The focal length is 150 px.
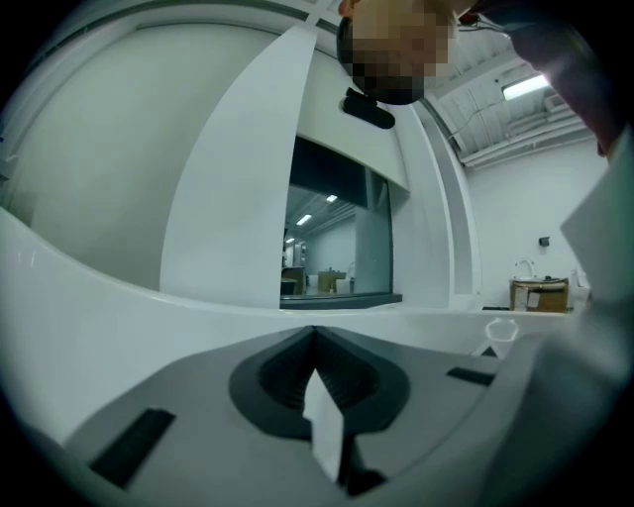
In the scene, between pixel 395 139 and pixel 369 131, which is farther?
pixel 395 139

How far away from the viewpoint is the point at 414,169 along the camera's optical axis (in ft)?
2.711

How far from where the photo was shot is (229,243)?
231 mm

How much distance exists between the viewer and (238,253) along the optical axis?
23.7cm

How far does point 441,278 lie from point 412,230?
0.336m

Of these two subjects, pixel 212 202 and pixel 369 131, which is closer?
pixel 212 202

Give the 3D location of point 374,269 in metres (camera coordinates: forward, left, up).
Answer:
(1.039, -0.414, -0.111)

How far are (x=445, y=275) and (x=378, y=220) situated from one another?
59.3 cm

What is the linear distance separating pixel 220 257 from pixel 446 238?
0.955m

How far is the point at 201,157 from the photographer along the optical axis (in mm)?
211

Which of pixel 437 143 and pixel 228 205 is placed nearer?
pixel 228 205

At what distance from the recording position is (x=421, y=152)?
2.568 feet

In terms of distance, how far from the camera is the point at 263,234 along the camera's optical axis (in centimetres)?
26.1

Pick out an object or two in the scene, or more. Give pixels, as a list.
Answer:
- dark window [337, 248]

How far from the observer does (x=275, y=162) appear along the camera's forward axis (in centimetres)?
28.4

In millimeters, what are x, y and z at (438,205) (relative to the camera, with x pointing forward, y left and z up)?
(695, -689, 282)

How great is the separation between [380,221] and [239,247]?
1022 millimetres

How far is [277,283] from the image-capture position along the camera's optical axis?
265mm
